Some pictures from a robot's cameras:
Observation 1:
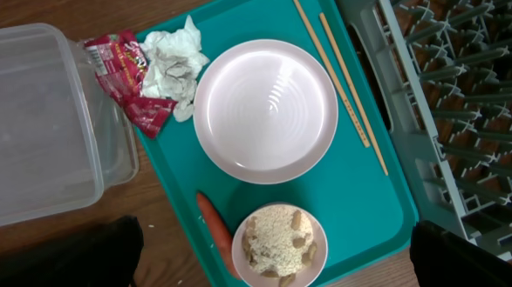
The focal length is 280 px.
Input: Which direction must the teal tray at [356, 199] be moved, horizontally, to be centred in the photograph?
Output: Left.
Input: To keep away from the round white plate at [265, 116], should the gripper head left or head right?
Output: Right.
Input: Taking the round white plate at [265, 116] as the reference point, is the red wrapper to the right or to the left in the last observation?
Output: Left.
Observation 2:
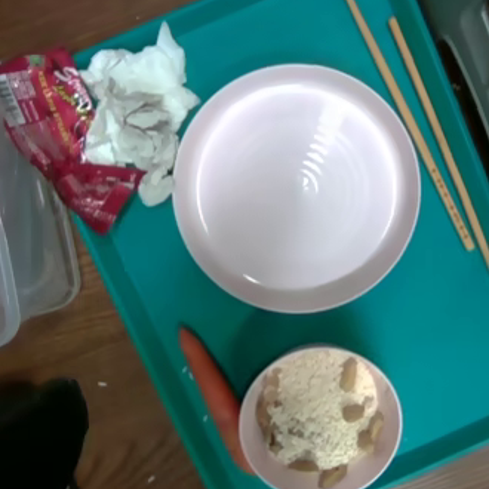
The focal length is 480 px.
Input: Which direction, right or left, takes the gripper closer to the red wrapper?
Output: Left.
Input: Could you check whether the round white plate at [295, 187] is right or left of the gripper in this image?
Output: Left.
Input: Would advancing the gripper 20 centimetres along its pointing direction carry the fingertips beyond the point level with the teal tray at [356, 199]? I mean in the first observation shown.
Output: Nope.
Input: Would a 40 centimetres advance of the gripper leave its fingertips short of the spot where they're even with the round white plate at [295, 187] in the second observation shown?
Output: Nope.
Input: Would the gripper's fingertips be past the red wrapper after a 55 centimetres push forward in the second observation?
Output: Yep.
